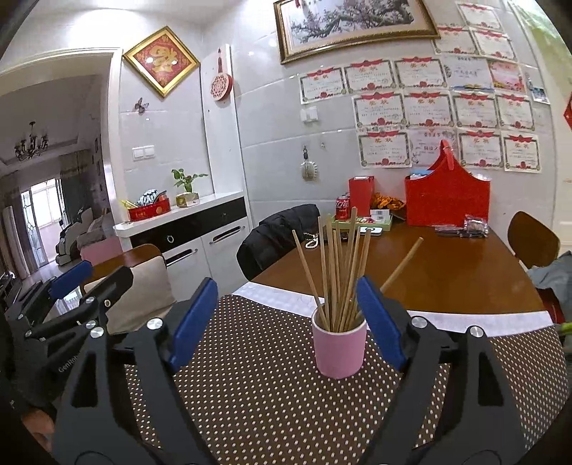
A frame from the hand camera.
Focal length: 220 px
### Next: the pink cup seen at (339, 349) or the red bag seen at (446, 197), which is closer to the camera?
the pink cup

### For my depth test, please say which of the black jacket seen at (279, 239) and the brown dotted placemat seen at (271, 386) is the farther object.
the black jacket

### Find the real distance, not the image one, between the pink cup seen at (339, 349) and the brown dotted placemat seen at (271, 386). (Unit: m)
0.131 m

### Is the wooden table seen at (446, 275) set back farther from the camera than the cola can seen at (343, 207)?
no

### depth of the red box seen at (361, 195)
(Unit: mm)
1022 mm

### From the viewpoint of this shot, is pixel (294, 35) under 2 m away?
yes

